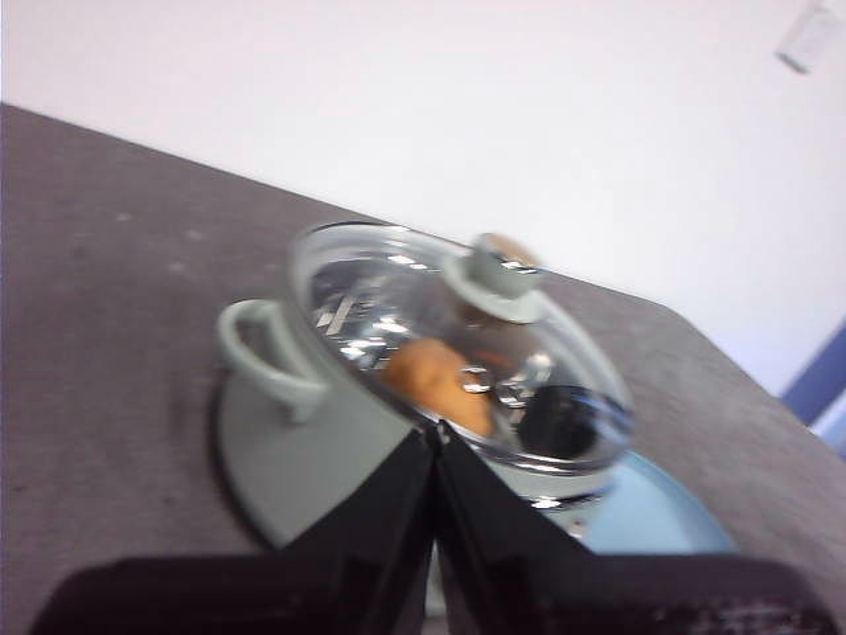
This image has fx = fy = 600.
How far does the hand have to reach forward to get level with the steamer near (x=298, y=438)? In inches, please.
roughly 5.7 inches
Side of the steamer near (x=298, y=438) with respect to the end effector: left or right?
left
The gripper tips — how far from the brown-tan potato near (x=436, y=379)? In inches, please.
roughly 10.2 inches
